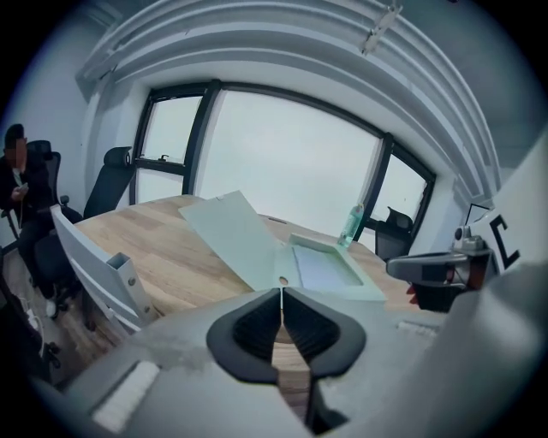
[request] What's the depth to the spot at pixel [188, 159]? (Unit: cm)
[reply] ~96.2 cm
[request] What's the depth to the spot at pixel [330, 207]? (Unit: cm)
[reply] ~112.9 cm
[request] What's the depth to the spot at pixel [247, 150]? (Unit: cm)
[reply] ~102.0 cm
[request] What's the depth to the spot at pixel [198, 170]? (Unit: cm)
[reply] ~107.4 cm
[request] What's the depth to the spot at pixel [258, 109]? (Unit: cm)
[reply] ~91.1 cm
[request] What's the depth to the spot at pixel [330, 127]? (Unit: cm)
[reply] ~92.9 cm
